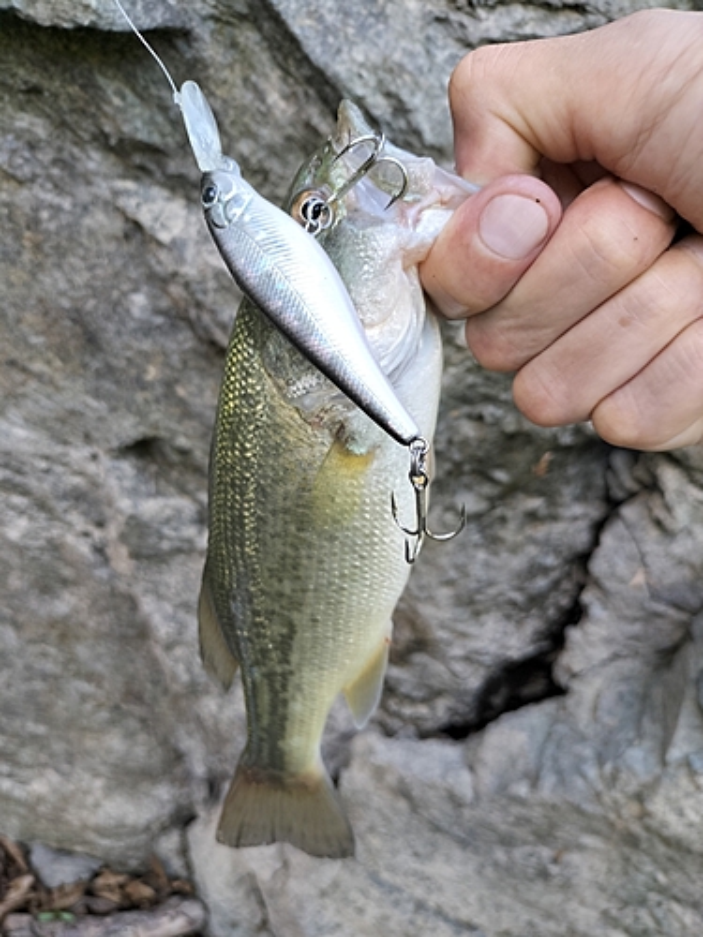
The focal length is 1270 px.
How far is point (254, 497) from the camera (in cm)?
33.2
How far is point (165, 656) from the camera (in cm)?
48.8
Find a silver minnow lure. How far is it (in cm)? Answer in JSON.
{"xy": [287, 276], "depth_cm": 26.8}
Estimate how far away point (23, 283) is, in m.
0.413
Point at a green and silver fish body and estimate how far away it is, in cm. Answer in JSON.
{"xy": [317, 514], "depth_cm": 33.0}
